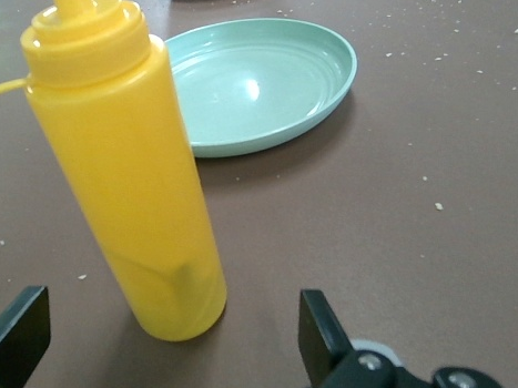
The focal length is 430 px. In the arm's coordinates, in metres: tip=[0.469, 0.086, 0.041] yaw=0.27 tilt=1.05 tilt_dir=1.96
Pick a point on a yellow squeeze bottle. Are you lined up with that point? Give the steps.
Yellow squeeze bottle: pixel (101, 97)
Going straight down, the gripper lands at: (204, 357)
Gap right in the picture ~ -0.001 m
Gap up in the picture ~ 0.008 m
Picture right, in the arm's axes = (cos(yaw), sin(yaw)) = (cos(0.27), sin(0.27)) = (0.964, 0.267)
Picture up, in the arm's axes = (-sin(yaw), cos(yaw)) = (-0.267, 0.964)
Move = gap right * picture right + gap up * picture up = -0.001 * (0.964, 0.267) + 0.008 * (-0.267, 0.964) = (-0.003, 0.007) m
New position = tip + move = (0.469, 0.086) + (-0.003, 0.007) = (0.466, 0.093) m
Distance to move = sqrt((-0.003)**2 + 0.007**2) = 0.008 m
Lined up (within 0.02 m)? 0.008 < 0.02, so yes
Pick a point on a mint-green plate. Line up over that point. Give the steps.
Mint-green plate: pixel (256, 80)
Going straight down, the gripper lands at: (204, 357)
Gap right in the picture ~ 0.049 m
Gap up in the picture ~ 0.229 m
Picture right, in the arm's axes = (cos(yaw), sin(yaw)) = (cos(0.27), sin(0.27)) = (0.964, 0.267)
Picture up, in the arm's axes = (-sin(yaw), cos(yaw)) = (-0.267, 0.964)
Move = gap right * picture right + gap up * picture up = 0.049 * (0.964, 0.267) + 0.229 * (-0.267, 0.964) = (-0.014, 0.234) m
New position = tip + move = (0.469, 0.086) + (-0.014, 0.234) = (0.455, 0.320) m
Distance to move = sqrt((-0.014)**2 + 0.234**2) = 0.234 m
Lined up before moving (within 0.02 m)? 0.234 >= 0.02, so no
